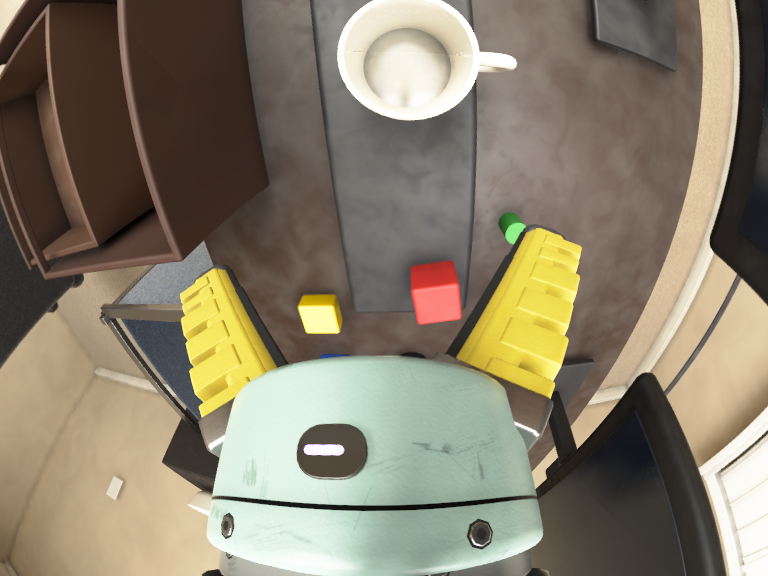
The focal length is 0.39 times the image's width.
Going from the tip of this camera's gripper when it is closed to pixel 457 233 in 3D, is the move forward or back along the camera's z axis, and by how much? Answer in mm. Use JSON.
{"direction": "forward", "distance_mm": 199}

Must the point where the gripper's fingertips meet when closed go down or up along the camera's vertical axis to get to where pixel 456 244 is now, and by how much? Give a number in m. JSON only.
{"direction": "up", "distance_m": 0.042}

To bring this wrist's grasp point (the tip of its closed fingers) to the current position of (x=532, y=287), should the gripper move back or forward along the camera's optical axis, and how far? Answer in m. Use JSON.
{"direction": "back", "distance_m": 0.041}

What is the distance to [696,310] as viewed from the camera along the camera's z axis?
3.628ft

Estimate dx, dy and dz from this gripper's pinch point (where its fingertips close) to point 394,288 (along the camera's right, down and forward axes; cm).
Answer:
(1.7, 0.7, 24.8)

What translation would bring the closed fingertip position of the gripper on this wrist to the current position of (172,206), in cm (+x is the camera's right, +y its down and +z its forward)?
(-13.8, -4.8, 4.4)

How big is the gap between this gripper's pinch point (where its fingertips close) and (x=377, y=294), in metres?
0.255

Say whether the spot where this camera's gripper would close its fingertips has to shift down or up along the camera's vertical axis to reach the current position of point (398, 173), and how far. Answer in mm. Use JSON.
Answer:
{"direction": "up", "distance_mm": 107}

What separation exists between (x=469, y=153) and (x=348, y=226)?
14.8cm

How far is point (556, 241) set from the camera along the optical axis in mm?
90

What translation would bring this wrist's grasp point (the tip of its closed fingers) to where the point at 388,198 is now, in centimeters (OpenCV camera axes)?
(0.8, -8.6, 18.1)

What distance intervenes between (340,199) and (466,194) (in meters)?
0.130

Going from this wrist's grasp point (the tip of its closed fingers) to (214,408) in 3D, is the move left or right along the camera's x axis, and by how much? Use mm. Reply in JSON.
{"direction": "left", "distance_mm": 36}

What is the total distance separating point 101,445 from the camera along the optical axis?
5.055 ft

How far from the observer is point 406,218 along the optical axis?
31.1 cm

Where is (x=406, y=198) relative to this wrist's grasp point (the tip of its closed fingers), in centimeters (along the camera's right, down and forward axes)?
(2.7, -8.5, 18.0)

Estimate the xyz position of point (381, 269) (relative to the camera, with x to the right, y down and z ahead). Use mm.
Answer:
(-3, -22, 351)

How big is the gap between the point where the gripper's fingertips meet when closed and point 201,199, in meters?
0.166

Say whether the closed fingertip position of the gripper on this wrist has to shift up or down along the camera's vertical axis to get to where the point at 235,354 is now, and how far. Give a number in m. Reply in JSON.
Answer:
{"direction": "down", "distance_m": 0.024}

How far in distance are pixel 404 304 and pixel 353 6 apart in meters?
0.339
